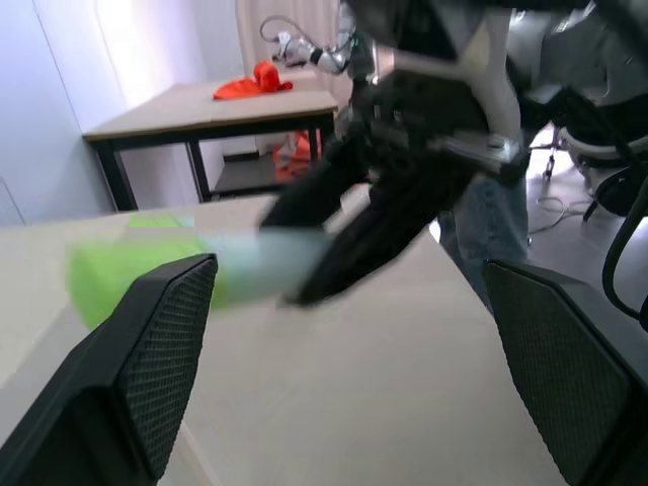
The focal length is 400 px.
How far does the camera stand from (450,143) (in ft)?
0.50

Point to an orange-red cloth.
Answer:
(253, 81)

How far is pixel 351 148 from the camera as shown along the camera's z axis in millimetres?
181

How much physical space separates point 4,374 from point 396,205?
36.1 centimetres

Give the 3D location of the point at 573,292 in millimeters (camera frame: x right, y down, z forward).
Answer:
(46, 9, 73)

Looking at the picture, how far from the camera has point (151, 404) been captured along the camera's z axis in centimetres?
6.6

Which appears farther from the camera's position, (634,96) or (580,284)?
(634,96)

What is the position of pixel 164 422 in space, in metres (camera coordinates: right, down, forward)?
(-0.028, 0.032, 0.071)

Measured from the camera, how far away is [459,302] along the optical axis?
13.72 inches

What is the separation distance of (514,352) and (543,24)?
17.8cm

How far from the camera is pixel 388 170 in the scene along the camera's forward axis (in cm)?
16.3

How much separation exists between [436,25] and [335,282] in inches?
3.80

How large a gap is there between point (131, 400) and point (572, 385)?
0.07 metres

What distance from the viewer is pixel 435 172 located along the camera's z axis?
0.16 meters

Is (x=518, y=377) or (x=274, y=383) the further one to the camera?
(x=274, y=383)

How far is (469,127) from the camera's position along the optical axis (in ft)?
0.50

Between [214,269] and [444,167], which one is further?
[444,167]

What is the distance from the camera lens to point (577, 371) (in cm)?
6.6
